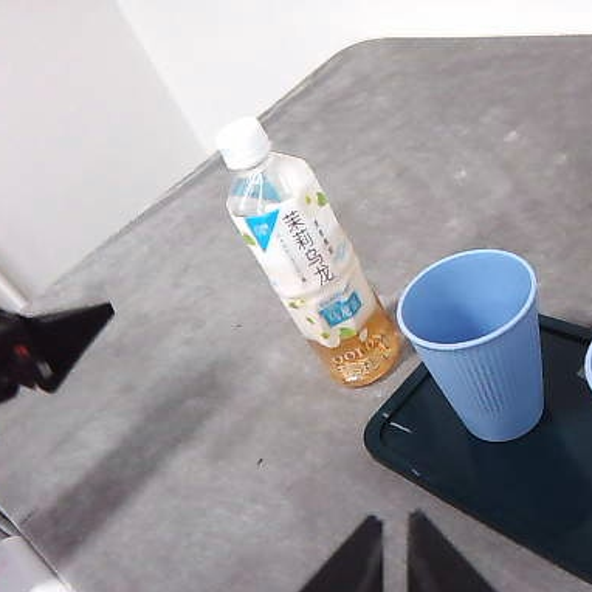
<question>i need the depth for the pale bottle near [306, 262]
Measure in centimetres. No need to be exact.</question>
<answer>45</answer>
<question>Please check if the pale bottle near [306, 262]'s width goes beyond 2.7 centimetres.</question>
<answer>yes</answer>
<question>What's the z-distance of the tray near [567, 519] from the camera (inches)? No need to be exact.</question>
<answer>16</answer>
